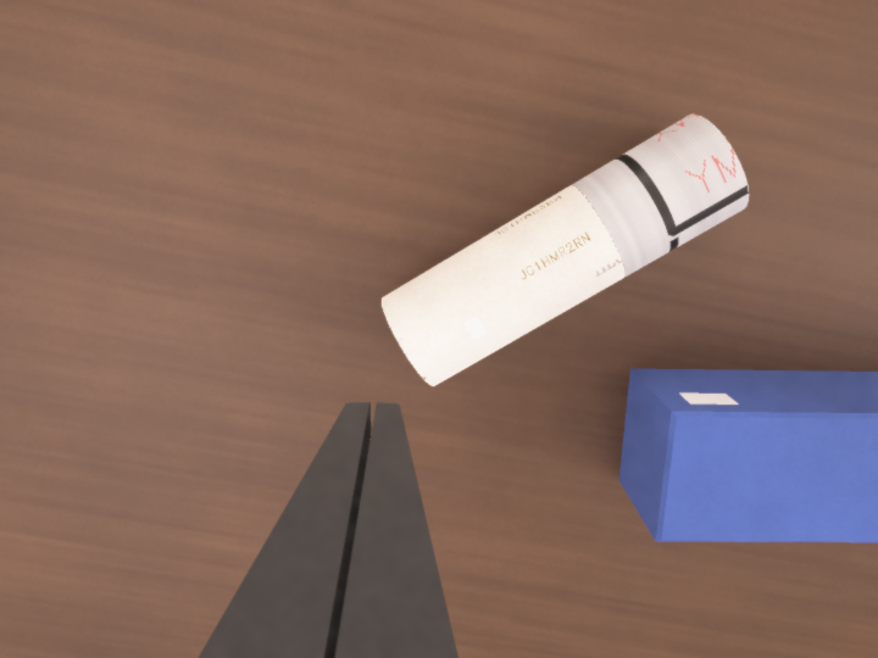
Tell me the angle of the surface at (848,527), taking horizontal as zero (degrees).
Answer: 0
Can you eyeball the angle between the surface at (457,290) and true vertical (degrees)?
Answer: 56
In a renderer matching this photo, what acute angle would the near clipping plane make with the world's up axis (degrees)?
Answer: 75
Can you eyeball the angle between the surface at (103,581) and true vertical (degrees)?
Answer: 90
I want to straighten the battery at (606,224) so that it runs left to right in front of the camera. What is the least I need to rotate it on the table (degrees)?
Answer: 31
